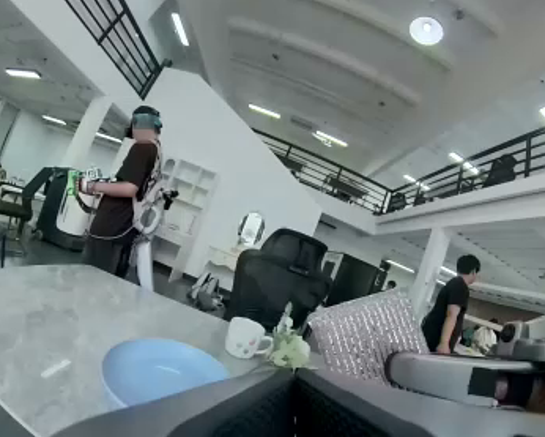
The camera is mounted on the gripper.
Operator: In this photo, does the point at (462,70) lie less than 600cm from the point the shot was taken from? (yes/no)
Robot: Yes
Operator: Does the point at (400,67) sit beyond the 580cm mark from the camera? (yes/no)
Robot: No
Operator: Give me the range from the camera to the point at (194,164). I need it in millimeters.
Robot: I'd say 3982mm.
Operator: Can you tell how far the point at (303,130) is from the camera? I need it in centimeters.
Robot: That's 592.1cm.
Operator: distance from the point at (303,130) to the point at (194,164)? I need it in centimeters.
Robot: approx 313.3cm
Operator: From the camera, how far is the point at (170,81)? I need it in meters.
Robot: It's 4.212m away.
